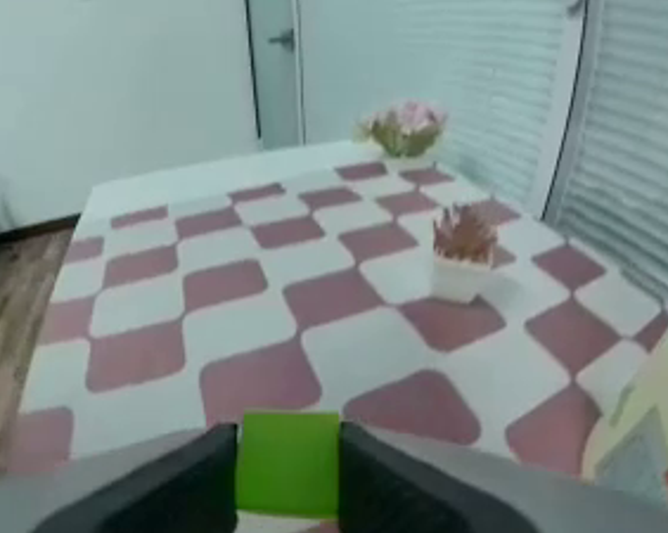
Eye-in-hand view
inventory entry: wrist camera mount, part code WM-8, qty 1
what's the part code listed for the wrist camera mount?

the part code listed is WM-8.

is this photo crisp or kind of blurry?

it's kind of blurry, with soft edges and not much fine detail.

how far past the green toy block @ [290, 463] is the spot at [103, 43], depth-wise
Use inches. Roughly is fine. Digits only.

62

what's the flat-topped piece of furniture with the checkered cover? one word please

table

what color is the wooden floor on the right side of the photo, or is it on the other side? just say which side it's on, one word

left

